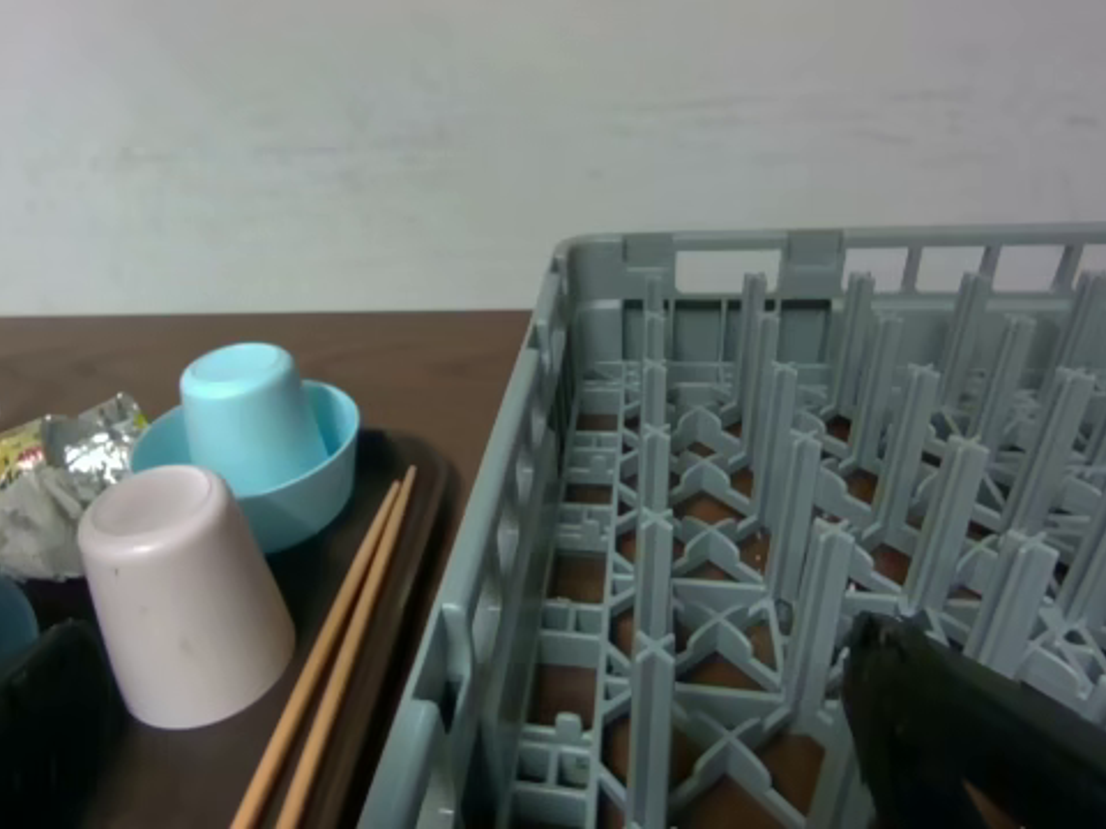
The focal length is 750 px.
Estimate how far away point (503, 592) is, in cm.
24.4
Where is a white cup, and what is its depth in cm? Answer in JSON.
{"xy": [185, 597], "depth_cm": 26.4}
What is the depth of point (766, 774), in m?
0.239
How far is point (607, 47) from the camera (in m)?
0.514
